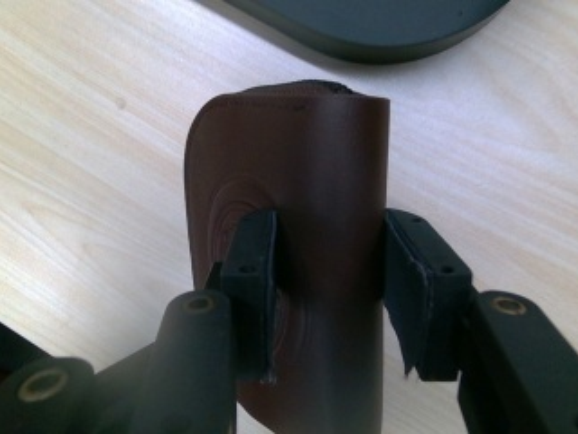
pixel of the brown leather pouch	<300, 181>
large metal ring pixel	No large metal ring in this image.
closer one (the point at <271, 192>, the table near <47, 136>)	The point at <271, 192>.
